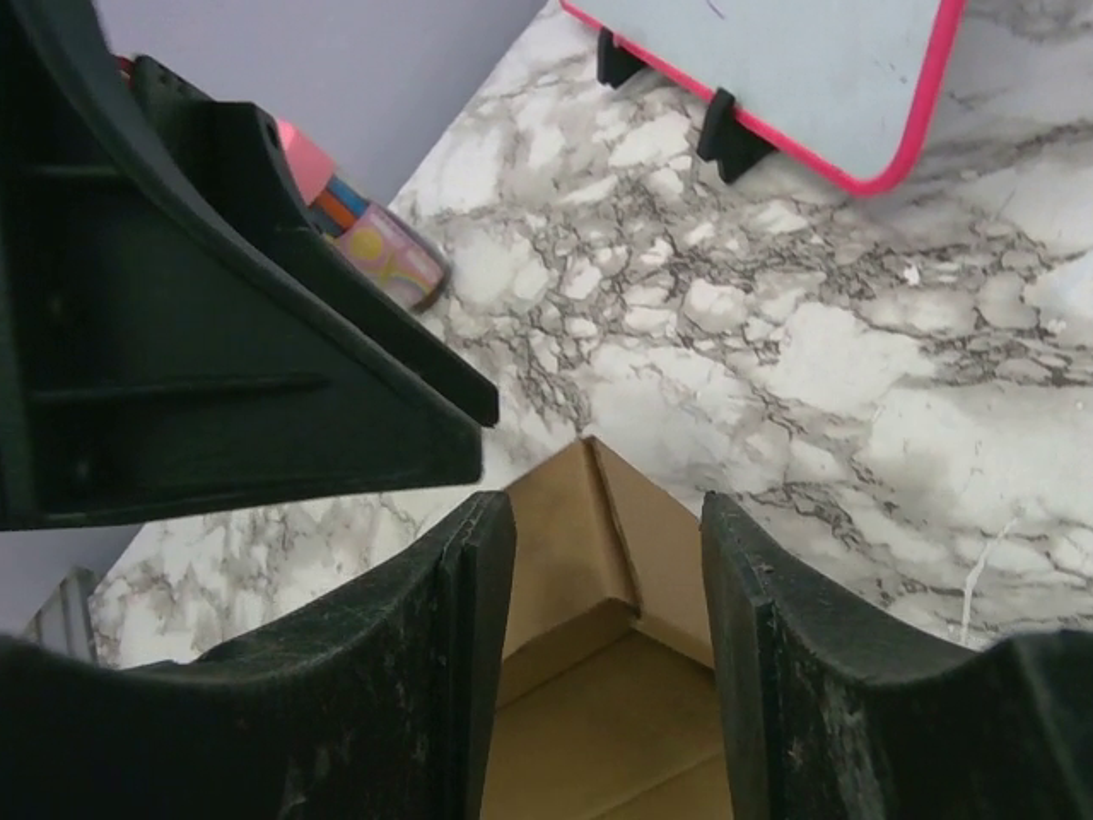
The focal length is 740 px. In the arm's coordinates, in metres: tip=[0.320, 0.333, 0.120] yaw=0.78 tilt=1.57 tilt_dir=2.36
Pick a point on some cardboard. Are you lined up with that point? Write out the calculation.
Cardboard: at (608, 730)
Where the gripper would land if it went straight down: (661, 552)
Offset right in the picture ~ -0.071 m
Offset up in the picture ~ -0.006 m
Picture right, in the arm's axes = (cos(yaw), sin(yaw)) = (cos(0.78), sin(0.78)) = (0.711, 0.703)
Picture up, in the arm's axes = (-sin(yaw), cos(yaw)) = (-0.703, 0.711)
Move = offset right * picture right + offset up * picture up = -0.071 * (0.711, 0.703) + (-0.006) * (-0.703, 0.711) = (-0.046, -0.054) m
Goal = tip + move = (0.320, 0.333) + (-0.046, -0.054) = (0.274, 0.279) m
Distance to move = sqrt((-0.046)**2 + (-0.054)**2) = 0.071 m
Lined up (within 0.02 m)? 0.071 >= 0.02, so no
